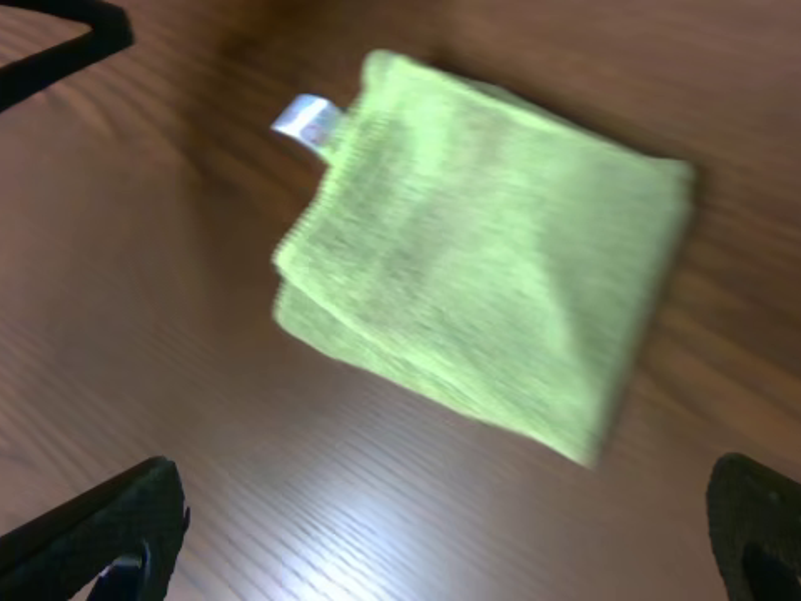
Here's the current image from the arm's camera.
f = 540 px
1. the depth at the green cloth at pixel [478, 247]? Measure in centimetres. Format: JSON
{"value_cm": 22.3}
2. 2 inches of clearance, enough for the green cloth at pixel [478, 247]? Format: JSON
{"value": false}
